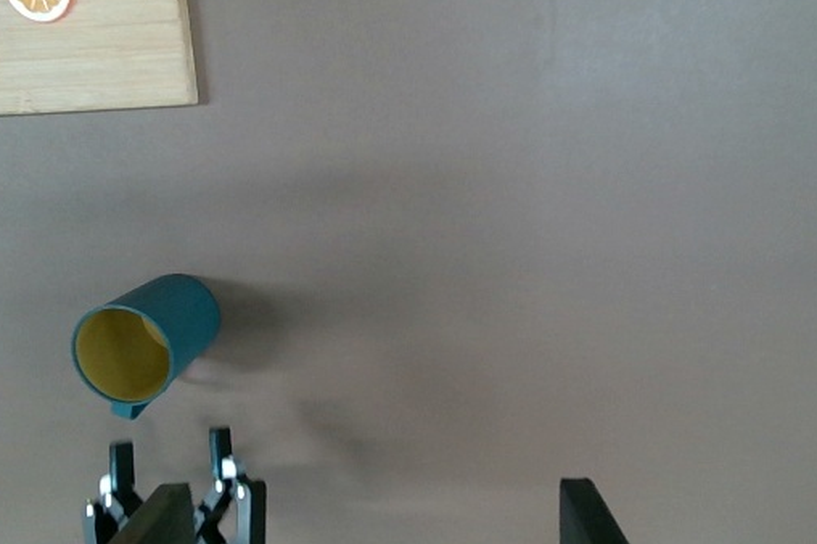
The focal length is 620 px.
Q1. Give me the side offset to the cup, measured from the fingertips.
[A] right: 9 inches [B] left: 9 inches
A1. B

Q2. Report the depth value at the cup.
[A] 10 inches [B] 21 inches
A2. B

